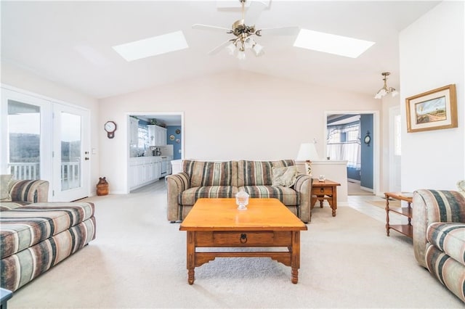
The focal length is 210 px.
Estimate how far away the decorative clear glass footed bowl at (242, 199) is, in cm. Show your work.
Opposite edges: (242, 189), (242, 210)
True span ≈ 21.2 cm
Span in the image = 210 - 189 = 21 px
Distance = focal length × true span / span in the image = 210 × 21.2 / 21 = 212.0 cm
